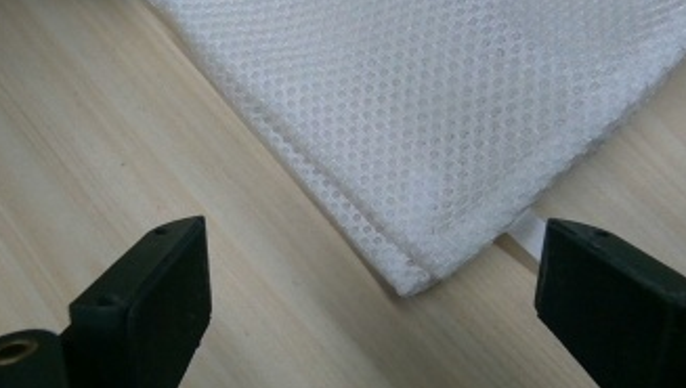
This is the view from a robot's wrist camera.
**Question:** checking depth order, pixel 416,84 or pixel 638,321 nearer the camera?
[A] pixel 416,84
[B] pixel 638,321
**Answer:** [B]

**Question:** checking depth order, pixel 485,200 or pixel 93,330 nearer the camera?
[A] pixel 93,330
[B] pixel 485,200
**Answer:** [A]

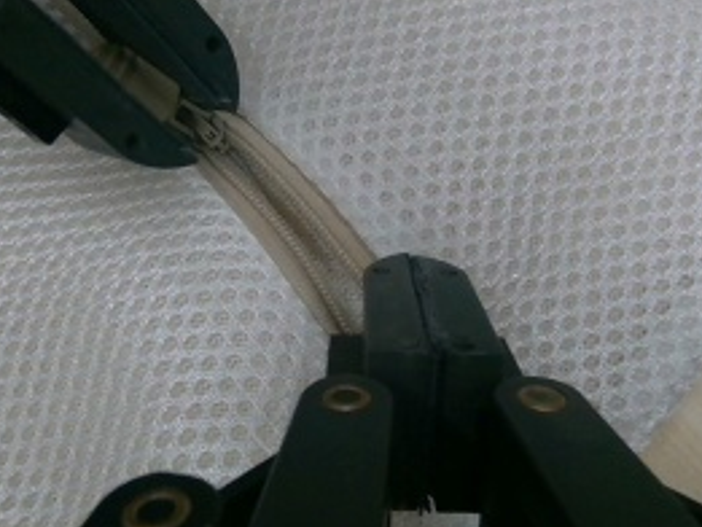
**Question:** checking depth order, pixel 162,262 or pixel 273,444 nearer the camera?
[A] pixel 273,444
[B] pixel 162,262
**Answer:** [A]

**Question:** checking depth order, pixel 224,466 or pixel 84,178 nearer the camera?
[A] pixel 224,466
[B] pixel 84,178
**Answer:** [A]

